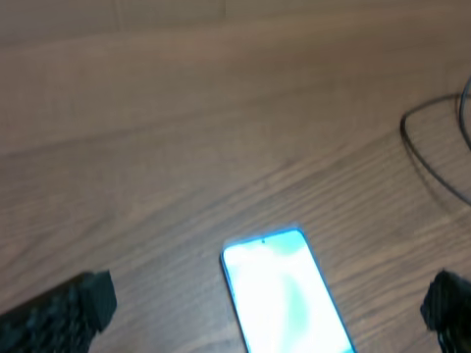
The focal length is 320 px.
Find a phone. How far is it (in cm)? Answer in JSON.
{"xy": [288, 315], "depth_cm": 23.9}
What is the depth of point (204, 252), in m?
0.262
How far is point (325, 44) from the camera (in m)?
0.460
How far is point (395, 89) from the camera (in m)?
0.431
